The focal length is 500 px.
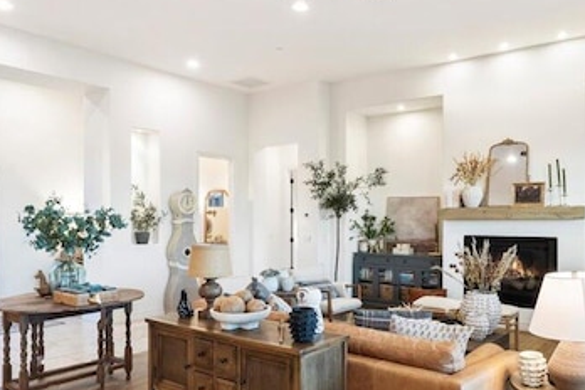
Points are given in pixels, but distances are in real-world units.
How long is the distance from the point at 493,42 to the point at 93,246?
4977 millimetres

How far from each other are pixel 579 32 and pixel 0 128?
7.83 metres

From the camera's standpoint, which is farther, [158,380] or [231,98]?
[231,98]

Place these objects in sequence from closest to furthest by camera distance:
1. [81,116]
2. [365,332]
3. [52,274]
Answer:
[365,332], [52,274], [81,116]

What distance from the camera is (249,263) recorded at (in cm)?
866

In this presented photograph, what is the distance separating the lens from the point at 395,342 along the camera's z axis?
2427mm

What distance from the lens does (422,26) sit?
561 cm

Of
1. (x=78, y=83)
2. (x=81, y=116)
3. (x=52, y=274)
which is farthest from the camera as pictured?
(x=81, y=116)

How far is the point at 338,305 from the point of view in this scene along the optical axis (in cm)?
583

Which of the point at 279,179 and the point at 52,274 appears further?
the point at 279,179

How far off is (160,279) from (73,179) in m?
2.25

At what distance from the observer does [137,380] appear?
4411mm

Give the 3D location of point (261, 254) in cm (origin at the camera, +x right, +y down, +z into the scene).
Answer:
(-52, 108, 893)

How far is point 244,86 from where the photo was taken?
27.6ft

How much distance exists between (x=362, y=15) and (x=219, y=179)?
18.6 ft

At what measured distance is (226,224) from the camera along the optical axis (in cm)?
937

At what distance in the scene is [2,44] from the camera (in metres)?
6.04

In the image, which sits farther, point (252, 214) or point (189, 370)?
point (252, 214)

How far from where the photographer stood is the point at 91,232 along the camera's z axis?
167 inches

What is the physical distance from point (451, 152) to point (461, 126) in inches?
14.2

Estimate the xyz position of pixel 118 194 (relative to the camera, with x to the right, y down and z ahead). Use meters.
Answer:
(-2.29, 0.01, 7.02)

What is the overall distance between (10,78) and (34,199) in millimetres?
2136

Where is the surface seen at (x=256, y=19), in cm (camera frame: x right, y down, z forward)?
(-36, -188, 562)
